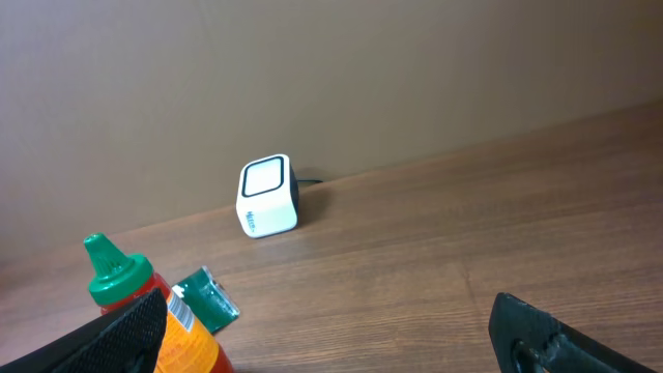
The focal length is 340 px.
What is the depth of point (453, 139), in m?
0.585
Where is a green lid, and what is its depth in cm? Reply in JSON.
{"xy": [122, 270], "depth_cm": 21.4}
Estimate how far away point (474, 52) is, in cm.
51.9
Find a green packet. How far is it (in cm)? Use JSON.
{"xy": [199, 290], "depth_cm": 44.0}
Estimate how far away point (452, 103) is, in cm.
55.8
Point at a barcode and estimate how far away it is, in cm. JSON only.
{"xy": [178, 309], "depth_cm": 24.1}
